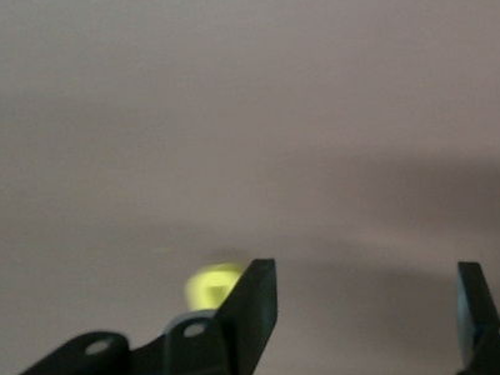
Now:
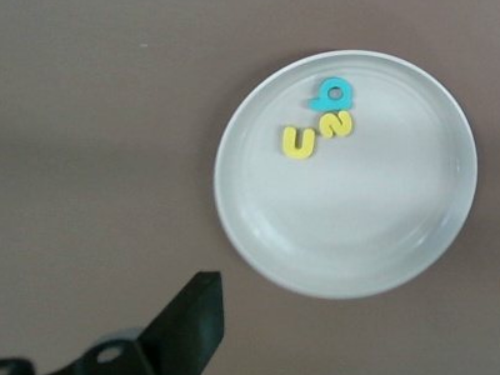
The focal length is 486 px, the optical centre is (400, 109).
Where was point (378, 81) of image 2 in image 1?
out of view
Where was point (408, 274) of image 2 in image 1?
out of view
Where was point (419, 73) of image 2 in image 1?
out of view
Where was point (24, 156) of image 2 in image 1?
[439, 148]
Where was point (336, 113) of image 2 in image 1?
out of view
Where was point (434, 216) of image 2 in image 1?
out of view
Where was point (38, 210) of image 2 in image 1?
[454, 237]
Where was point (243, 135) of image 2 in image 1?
out of view
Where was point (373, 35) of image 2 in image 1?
out of view
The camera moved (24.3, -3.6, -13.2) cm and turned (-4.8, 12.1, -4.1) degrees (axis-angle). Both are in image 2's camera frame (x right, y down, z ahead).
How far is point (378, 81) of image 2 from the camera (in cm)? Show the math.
Same point in image 1: out of view, so can't triangulate
Estimated depth ≈ 37.2 cm
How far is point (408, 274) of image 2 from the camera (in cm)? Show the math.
Same point in image 1: out of view, so can't triangulate
Estimated depth ≈ 39.7 cm
